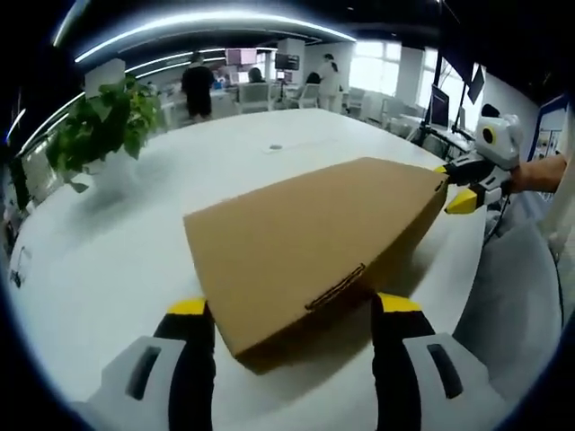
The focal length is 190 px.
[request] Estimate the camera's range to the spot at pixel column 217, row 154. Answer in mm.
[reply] 502mm
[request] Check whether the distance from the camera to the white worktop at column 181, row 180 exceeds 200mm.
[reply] yes
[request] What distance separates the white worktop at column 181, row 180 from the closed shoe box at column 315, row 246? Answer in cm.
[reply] 41.3cm
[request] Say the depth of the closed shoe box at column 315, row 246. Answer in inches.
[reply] 4.3in
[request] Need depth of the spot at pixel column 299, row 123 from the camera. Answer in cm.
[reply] 80.0cm
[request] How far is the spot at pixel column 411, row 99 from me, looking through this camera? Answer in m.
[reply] 3.406m
